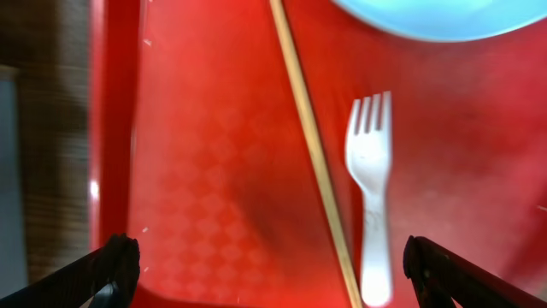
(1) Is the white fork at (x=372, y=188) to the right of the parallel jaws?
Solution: Yes
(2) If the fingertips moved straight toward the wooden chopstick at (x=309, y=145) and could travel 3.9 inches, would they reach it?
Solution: Yes
